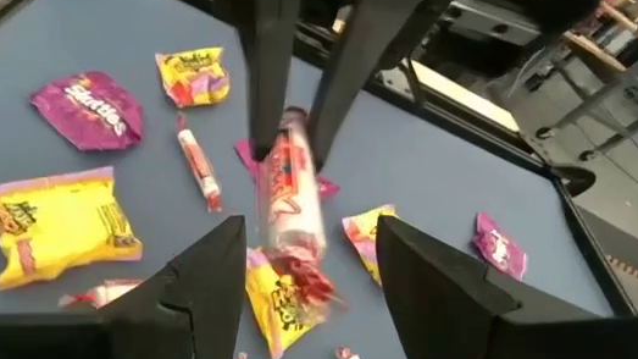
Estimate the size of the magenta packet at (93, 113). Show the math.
True span ≈ 7.9 cm
Opposite edges: (57, 80), (130, 146)
Span in the image = sqrt((130 - 57)^2 + (146 - 80)^2) = 98 px
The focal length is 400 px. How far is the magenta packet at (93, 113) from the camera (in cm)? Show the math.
Distance = focal length * true span / span in the image = 400 * 7.9 / 98 = 32.2 cm
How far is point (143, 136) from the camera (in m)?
0.32
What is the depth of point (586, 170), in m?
0.63
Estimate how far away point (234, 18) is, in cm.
14.7
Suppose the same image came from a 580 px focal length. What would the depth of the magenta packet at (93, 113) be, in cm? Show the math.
Distance = focal length * true span / span in the image = 580 * 7.9 / 98 = 46.8 cm
